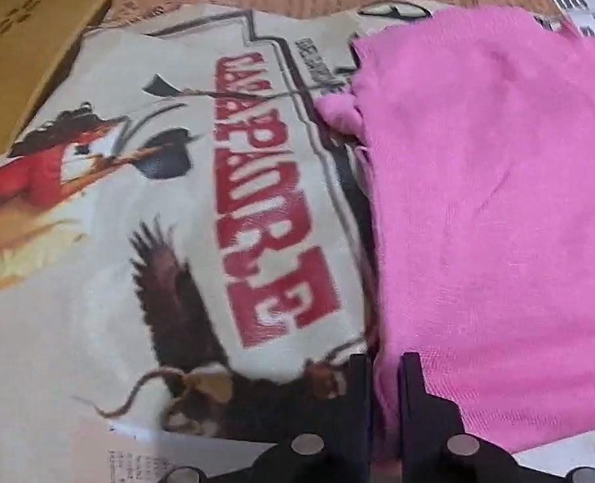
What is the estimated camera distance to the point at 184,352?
14.3 centimetres

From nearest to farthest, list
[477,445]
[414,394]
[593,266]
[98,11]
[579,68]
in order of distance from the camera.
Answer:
[477,445]
[414,394]
[593,266]
[579,68]
[98,11]

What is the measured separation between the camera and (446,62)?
0.659ft

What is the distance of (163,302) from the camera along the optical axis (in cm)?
15.2

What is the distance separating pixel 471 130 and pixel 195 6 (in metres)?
0.270

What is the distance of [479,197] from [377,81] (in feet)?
0.312

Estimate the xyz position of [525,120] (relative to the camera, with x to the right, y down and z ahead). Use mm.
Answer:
(102, -58, 159)

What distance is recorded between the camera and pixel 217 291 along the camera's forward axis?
14.8 cm

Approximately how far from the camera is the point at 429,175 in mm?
150

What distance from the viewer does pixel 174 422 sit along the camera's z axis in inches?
5.30

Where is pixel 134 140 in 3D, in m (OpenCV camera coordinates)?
(-0.092, -0.055, 0.206)

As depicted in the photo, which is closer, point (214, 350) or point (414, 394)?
point (414, 394)

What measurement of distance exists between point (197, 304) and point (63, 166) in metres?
0.119

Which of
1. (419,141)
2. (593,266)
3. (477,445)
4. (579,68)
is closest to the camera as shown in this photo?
(477,445)

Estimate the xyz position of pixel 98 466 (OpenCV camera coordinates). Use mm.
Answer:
(-84, 84, 128)

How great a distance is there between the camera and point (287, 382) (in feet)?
0.425

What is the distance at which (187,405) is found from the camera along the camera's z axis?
0.136 m

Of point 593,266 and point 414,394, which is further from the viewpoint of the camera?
point 593,266

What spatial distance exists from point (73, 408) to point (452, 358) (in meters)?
0.148

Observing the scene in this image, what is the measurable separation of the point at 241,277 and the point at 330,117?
0.320ft

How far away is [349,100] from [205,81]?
13.1 cm

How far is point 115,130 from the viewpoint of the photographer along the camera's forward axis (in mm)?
215

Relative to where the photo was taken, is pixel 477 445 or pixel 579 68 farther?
pixel 579 68
